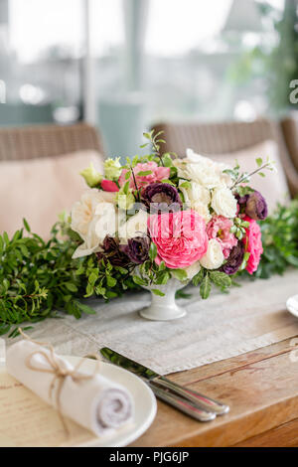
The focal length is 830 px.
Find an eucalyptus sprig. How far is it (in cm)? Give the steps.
Pixel: (246, 175)
Opposite edges: (230, 187), (273, 161)
Span in the image = sqrt((273 - 230)^2 + (187 - 161)^2) = 50 px
Real span ≈ 8.0 cm
Depth = focal length * real span / span in the image = 830 * 8.0 / 50 = 132.8 cm
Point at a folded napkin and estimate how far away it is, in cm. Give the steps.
Pixel: (71, 389)
Opposite edges: (7, 352), (130, 420)
Span in the image = sqrt((130 - 7)^2 + (420 - 352)^2) = 141 px
Real span ≈ 16.0 cm
Depth = focal length * real span / span in the image = 830 * 16.0 / 141 = 94.2 cm
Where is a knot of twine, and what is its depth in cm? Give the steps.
Pixel: (59, 372)
Opposite edges: (20, 328), (69, 433)
Span in the image = sqrt((69 - 20)^2 + (433 - 328)^2) = 116 px
Real span ≈ 13.7 cm
Depth = focal length * real span / span in the image = 830 * 13.7 / 116 = 98.0 cm
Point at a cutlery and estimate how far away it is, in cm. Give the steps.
Pixel: (171, 389)
Opposite edges: (100, 350), (223, 414)
Span in the image = sqrt((223 - 100)^2 + (414 - 350)^2) = 139 px
Real span ≈ 17.2 cm
Depth = focal length * real span / span in the image = 830 * 17.2 / 139 = 102.7 cm
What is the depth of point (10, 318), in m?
1.27
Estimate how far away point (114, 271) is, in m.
1.28
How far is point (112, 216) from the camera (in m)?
1.25
